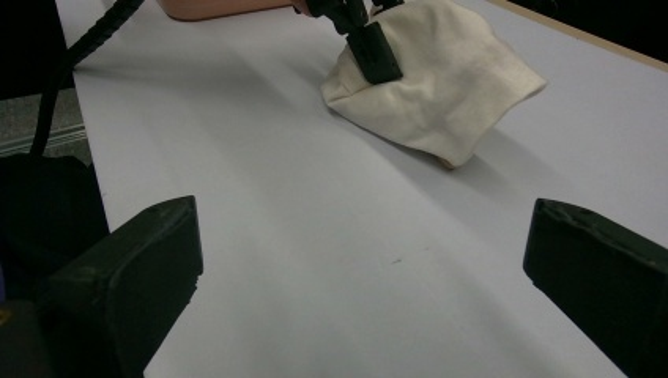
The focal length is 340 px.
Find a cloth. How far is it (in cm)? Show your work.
Location: (440, 87)
Edges: (377, 132), (486, 23)
Size in the image = √((486 - 377)² + (132 - 23)²) = 154 px
Physical size ≈ 9.3 cm
Depth = focal length · physical size / size in the image = 340 · 9.3 / 154 = 20.5 cm
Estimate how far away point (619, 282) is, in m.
0.068
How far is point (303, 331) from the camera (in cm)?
15.2
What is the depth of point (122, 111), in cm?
25.6
